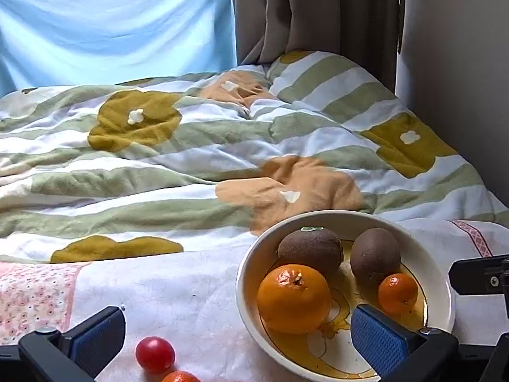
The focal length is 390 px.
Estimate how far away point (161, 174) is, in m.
0.824
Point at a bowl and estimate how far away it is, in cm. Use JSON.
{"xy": [322, 356], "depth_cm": 30.9}
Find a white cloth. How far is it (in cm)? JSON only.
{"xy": [175, 297], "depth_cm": 37.1}
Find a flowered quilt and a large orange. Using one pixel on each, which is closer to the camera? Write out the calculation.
Flowered quilt: pixel (187, 163), depth ≈ 84.6 cm
Large orange: pixel (294, 297), depth ≈ 30.1 cm
Depths: 30.1 < 84.6
Answer: large orange
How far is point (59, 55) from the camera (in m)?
1.317
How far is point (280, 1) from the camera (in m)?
1.067
